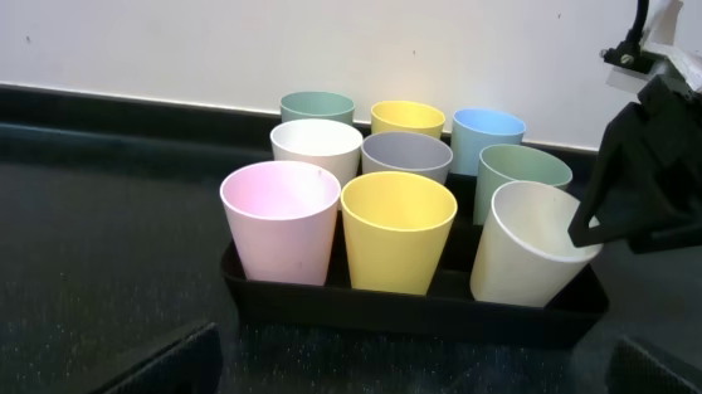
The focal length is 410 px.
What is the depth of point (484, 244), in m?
0.273
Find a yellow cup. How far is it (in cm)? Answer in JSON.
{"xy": [396, 232], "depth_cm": 23.7}
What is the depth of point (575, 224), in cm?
24.5
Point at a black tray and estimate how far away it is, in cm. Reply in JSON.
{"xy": [415, 319], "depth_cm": 27.3}
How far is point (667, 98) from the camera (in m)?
0.186
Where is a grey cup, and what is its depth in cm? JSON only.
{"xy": [408, 156], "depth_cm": 36.1}
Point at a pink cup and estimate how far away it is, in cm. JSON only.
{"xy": [282, 220], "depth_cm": 23.4}
